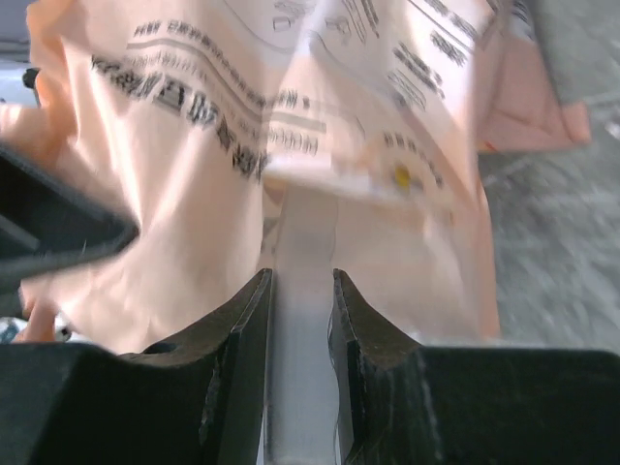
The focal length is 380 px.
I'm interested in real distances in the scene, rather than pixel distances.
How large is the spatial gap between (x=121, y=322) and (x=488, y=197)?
226 mm

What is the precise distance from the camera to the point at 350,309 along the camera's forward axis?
0.335 feet

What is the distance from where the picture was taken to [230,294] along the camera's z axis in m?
0.135

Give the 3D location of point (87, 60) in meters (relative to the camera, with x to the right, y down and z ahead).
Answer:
(-0.088, -0.066, 0.145)

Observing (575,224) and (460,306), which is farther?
(575,224)

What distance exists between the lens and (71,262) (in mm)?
132

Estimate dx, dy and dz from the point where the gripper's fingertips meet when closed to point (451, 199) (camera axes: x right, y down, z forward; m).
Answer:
(0.061, -0.031, 0.007)

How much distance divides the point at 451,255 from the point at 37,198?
0.544ft

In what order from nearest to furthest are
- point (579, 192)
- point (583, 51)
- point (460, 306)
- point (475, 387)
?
point (475, 387) → point (460, 306) → point (583, 51) → point (579, 192)

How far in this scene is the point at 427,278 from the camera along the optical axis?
0.149 meters

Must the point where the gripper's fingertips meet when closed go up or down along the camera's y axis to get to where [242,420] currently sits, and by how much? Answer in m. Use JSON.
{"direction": "down", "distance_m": 0.024}

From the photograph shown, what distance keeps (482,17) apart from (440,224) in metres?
0.080

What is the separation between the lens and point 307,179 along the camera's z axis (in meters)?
0.138

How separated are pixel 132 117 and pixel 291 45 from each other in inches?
2.89

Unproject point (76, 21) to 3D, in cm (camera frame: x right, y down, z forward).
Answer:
(-10.2, -8.8, 15.9)

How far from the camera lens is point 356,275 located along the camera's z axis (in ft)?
0.483

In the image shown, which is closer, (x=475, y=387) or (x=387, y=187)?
(x=475, y=387)

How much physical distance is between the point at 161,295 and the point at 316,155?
7.1 cm

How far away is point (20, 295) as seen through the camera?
14.0cm

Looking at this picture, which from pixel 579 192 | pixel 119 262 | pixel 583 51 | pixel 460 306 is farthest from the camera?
pixel 579 192

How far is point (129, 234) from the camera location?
13.3cm

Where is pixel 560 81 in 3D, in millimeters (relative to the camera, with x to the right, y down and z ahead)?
(133, -81, 206)

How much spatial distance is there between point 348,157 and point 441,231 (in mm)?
49

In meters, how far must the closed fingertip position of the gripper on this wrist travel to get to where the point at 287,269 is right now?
0.009

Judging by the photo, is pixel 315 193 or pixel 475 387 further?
pixel 315 193

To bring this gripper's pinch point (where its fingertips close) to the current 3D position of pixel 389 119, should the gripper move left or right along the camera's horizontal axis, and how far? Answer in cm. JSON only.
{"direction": "right", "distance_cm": 3.4}

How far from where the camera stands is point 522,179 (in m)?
0.235
